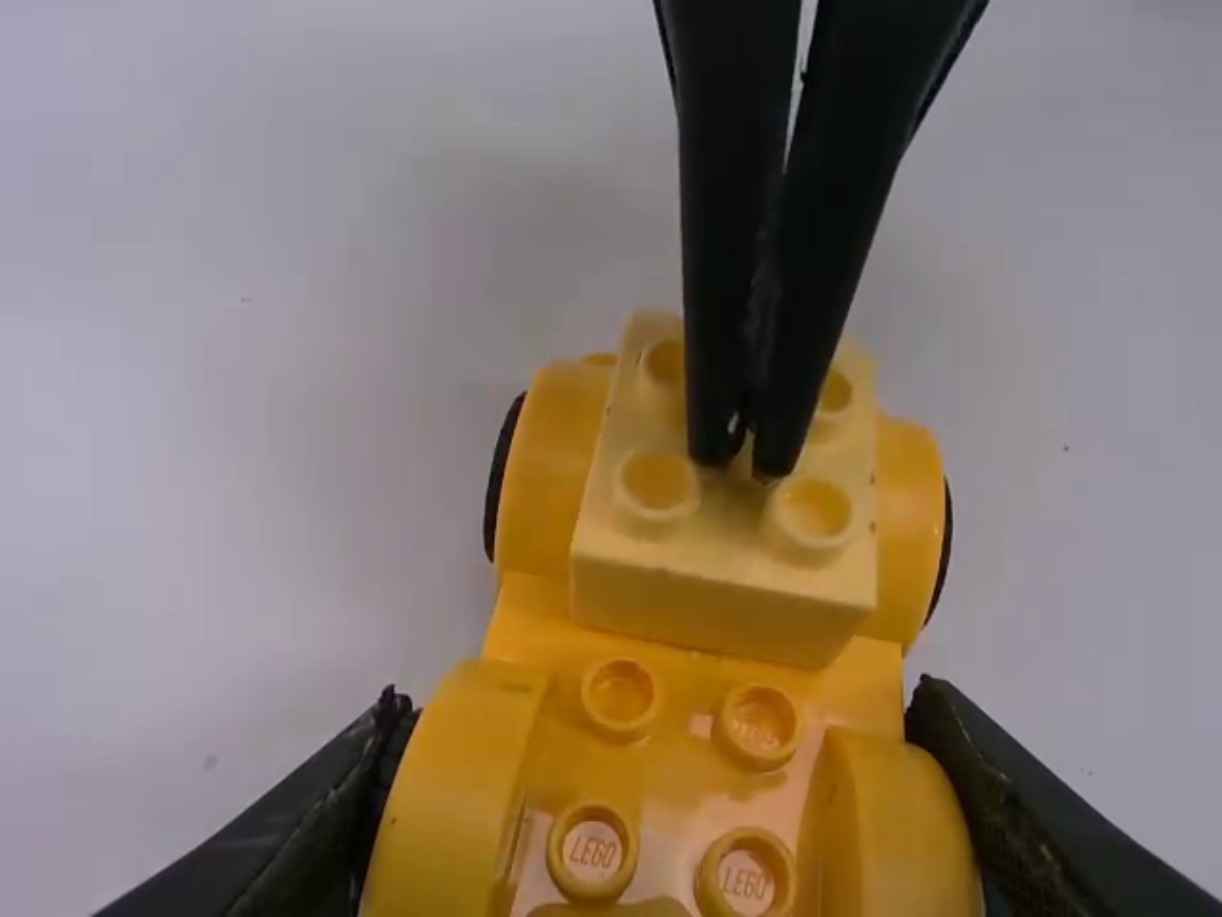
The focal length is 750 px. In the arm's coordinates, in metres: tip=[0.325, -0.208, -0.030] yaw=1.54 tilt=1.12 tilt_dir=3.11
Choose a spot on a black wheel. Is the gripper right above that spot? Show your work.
Black wheel: pixel (495, 501)
Going straight down, the gripper lands at: (631, 736)
Error right in the picture ≈ -0.019 m
Error up in the picture ≈ 0.027 m
Picture right, in the arm's axes = (cos(yaw), sin(yaw)) = (cos(1.54), sin(1.54)) = (0.031, 1.000)
Picture up, in the arm's axes = (-sin(yaw), cos(yaw)) = (-1.000, 0.031)
Move = error right · picture right + error up · picture up = -0.019 · (0.031, 1.000) + 0.027 · (-1.000, 0.031) = (-0.028, -0.018) m
Goal = tip + move = (0.325, -0.208) + (-0.028, -0.018) = (0.297, -0.226) m
Length of the move = √((-0.028)² + (-0.018)²) = 0.033 m
Lined up (within 0.02 m)? 0.033 ≥ 0.02, so no
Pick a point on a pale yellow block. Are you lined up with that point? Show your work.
Pale yellow block: pixel (724, 593)
Going straight down, the gripper lands at: (631, 736)
Error right in the picture ≈ 0.010 m
Error up in the picture ≈ 0.008 m
Picture right, in the arm's axes = (cos(yaw), sin(yaw)) = (cos(1.54), sin(1.54)) = (0.031, 1.000)
Picture up, in the arm's axes = (-sin(yaw), cos(yaw)) = (-1.000, 0.031)
Move = error right · picture right + error up · picture up = 0.010 · (0.031, 1.000) + 0.008 · (-1.000, 0.031) = (-0.008, 0.010) m
Goal = tip + move = (0.325, -0.208) + (-0.008, 0.010) = (0.317, -0.198) m
Length of the move = √((-0.008)² + 0.010²) = 0.013 m
Lined up (within 0.02 m)? 0.013 < 0.02, so yes
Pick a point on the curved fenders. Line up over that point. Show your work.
Curved fenders: pixel (461, 774)
Going straight down, the gripper lands at: (631, 736)
Error right in the picture ≈ -0.016 m
Error up in the picture ≈ -0.011 m
Picture right, in the arm's axes = (cos(yaw), sin(yaw)) = (cos(1.54), sin(1.54)) = (0.031, 1.000)
Picture up, in the arm's axes = (-sin(yaw), cos(yaw)) = (-1.000, 0.031)
Move = error right · picture right + error up · picture up = -0.016 · (0.031, 1.000) + (-0.011) · (-1.000, 0.031) = (0.011, -0.016) m
Goal = tip + move = (0.325, -0.208) + (0.011, -0.016) = (0.336, -0.224) m
Length of the move = √(0.011² + (-0.016)²) = 0.019 m
Lined up before moving (within 0.02 m)? 0.019 < 0.02, so yes
